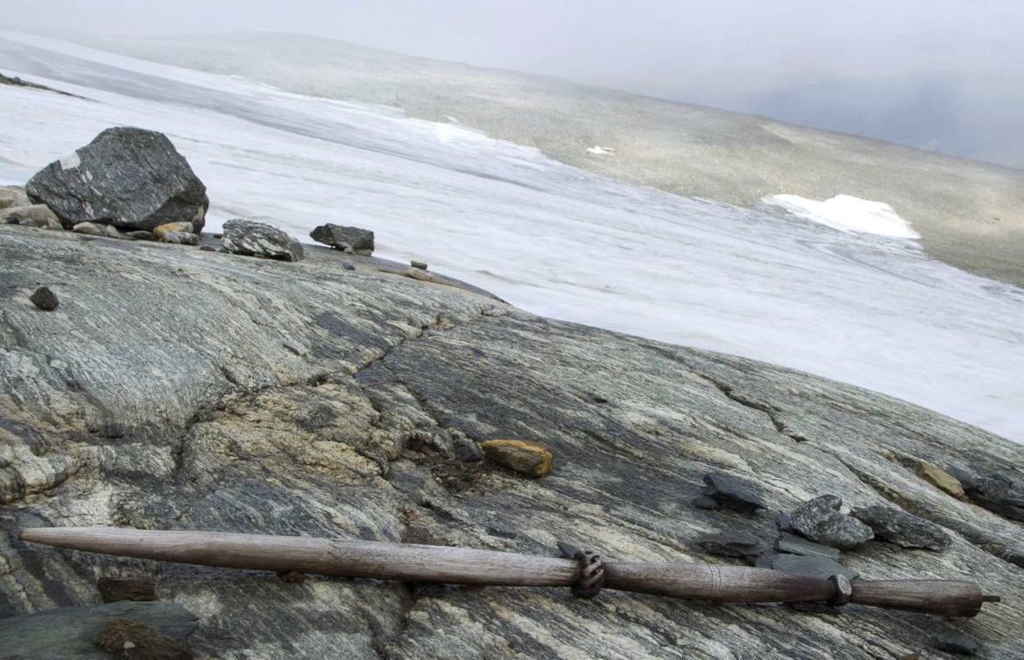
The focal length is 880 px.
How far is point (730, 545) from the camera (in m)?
5.18
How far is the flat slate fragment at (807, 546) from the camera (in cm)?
532.8
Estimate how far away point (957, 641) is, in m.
4.70
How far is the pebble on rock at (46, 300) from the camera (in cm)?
544.5
